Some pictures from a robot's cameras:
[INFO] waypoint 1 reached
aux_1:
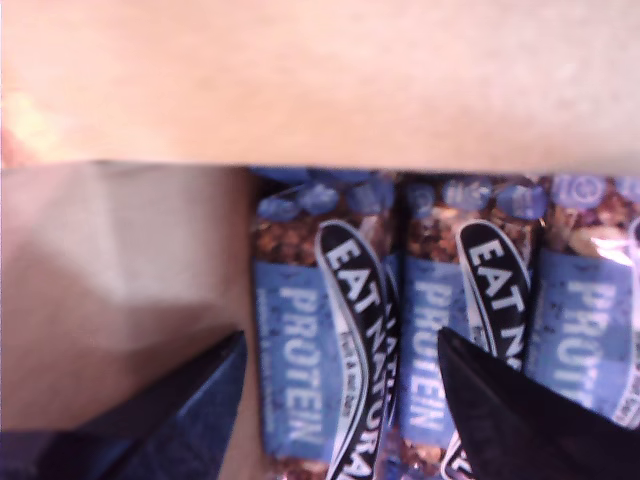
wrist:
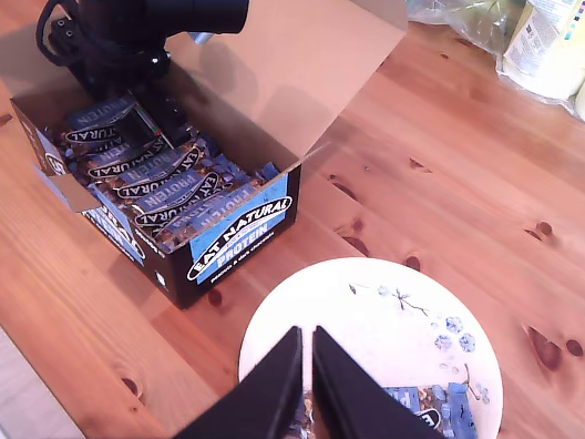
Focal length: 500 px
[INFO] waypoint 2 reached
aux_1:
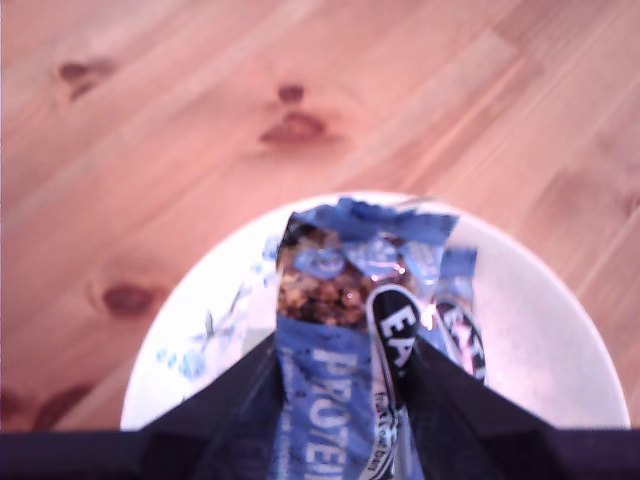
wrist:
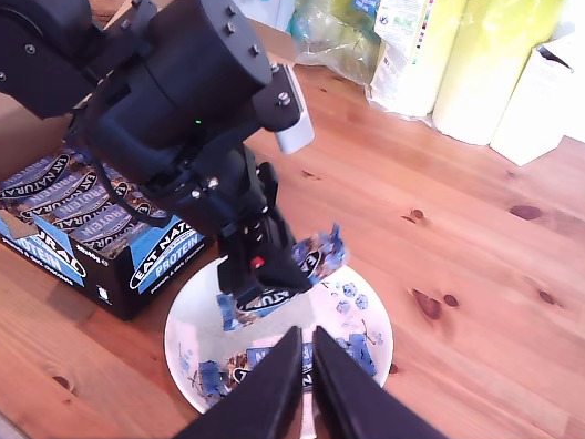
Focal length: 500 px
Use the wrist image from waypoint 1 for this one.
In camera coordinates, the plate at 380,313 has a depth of 424 millimetres.
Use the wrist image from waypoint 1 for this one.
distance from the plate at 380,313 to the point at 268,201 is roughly 135 millimetres
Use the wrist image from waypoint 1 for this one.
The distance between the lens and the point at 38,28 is 400 millimetres.
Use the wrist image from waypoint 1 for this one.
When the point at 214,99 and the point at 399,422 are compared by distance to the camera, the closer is the point at 399,422.
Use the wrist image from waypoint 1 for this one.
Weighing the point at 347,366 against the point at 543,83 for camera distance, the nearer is the point at 347,366.
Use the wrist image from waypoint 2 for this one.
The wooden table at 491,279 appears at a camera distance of 537 millimetres.
